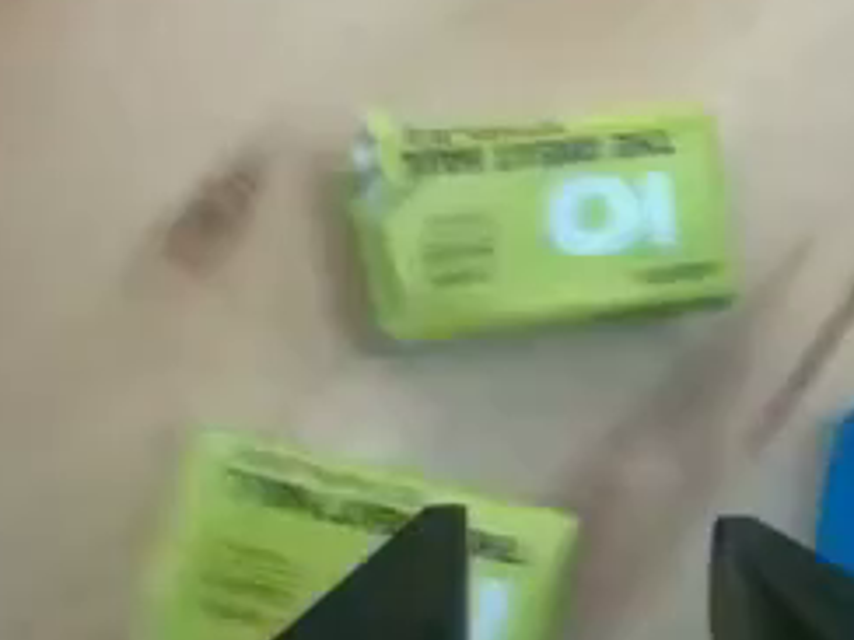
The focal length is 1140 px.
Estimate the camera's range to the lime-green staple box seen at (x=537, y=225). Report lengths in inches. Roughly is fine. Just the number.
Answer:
8
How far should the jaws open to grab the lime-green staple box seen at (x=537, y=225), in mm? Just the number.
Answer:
34
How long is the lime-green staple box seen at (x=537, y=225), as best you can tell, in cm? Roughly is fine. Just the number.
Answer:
7
